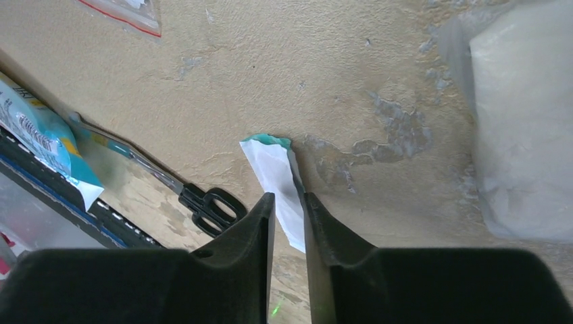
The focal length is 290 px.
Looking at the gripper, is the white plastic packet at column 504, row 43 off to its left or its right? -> Easy: right.
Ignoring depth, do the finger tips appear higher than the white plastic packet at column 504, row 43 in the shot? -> No.
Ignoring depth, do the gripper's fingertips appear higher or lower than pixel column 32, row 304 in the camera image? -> In the camera image, the gripper's fingertips appear higher than pixel column 32, row 304.
